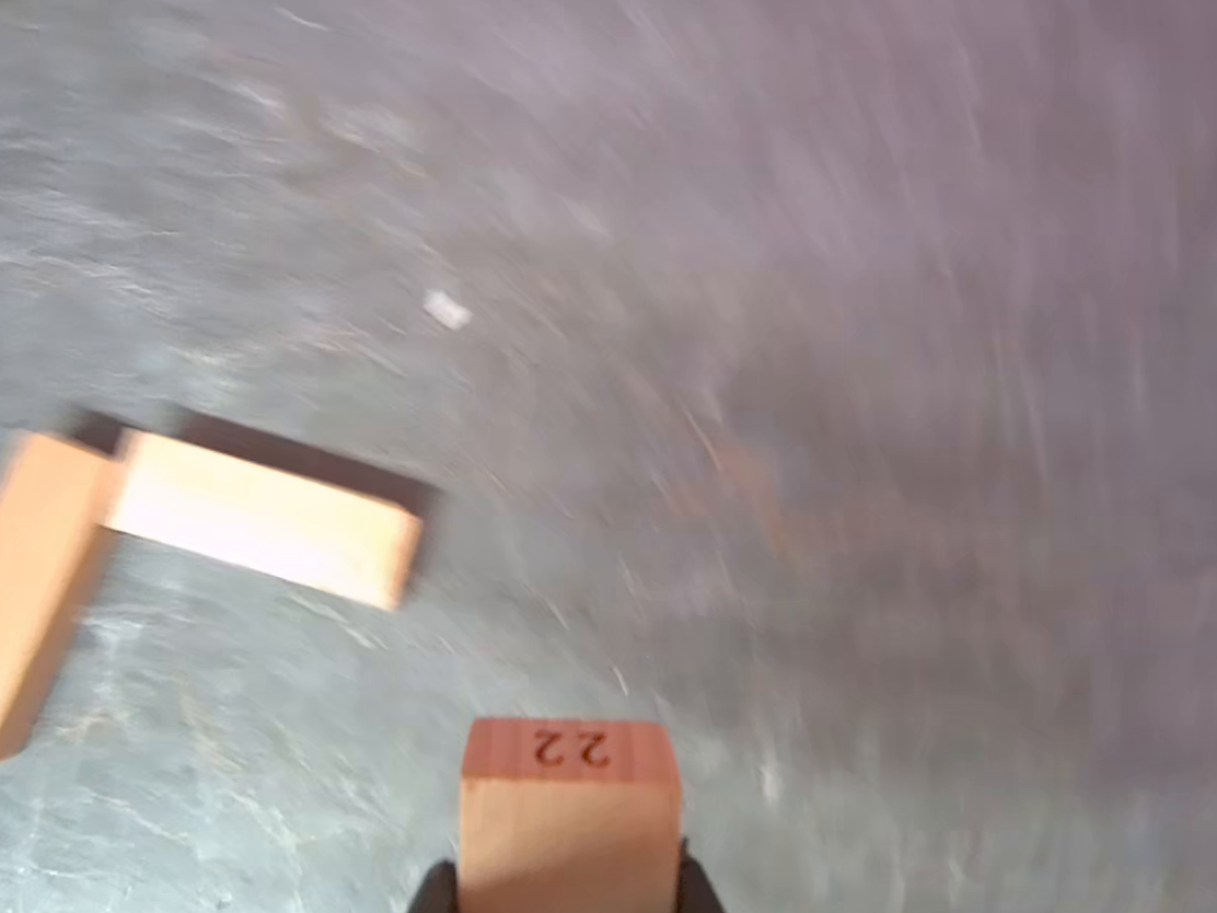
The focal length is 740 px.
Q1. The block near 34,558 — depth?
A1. approximately 18.6 cm

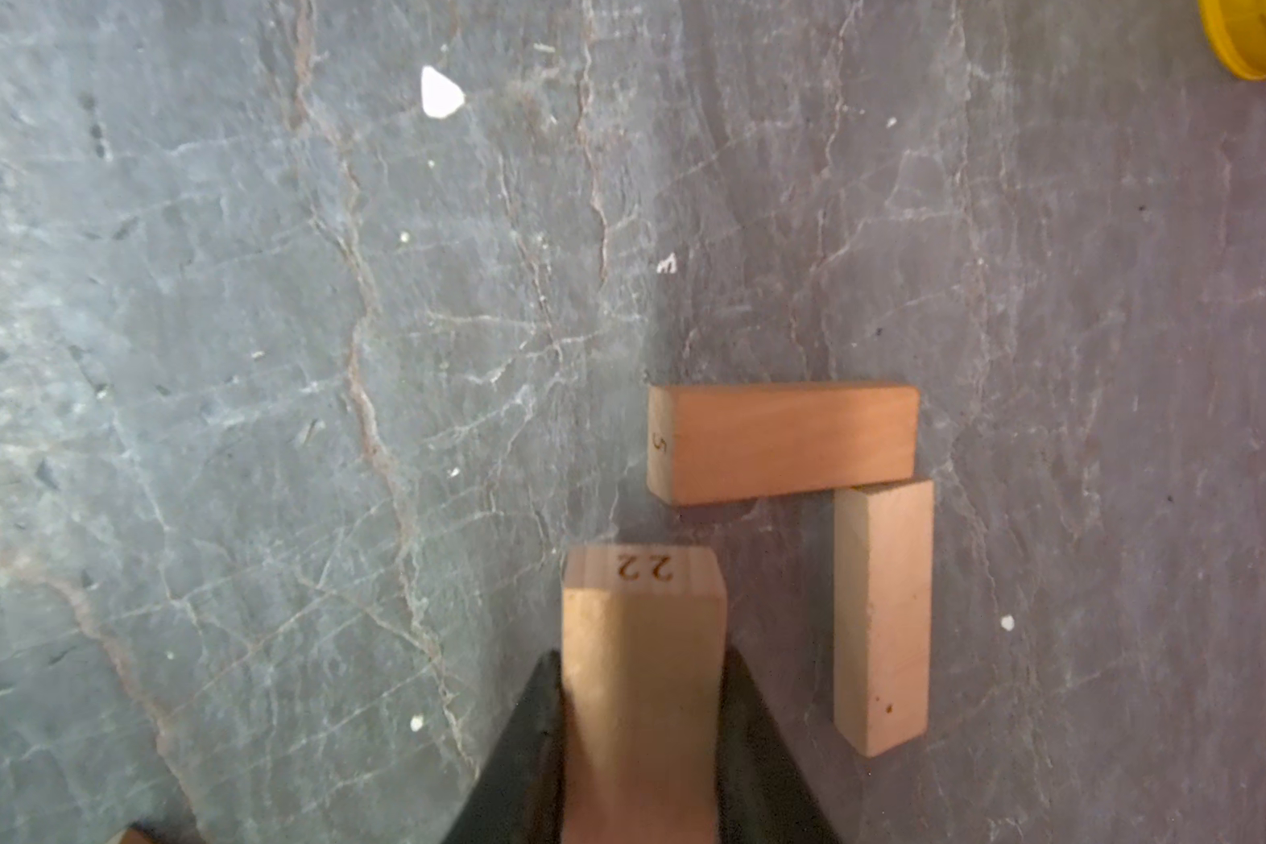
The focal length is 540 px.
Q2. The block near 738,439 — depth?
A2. approximately 13.1 cm

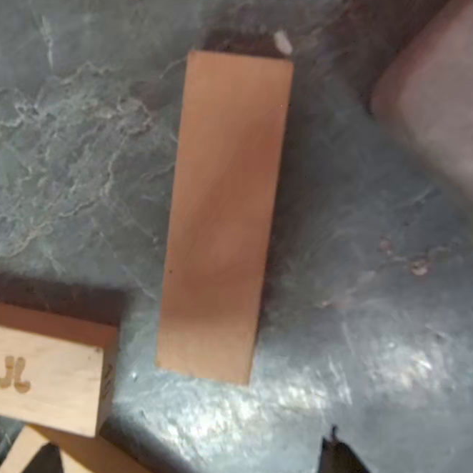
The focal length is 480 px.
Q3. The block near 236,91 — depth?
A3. approximately 11.4 cm

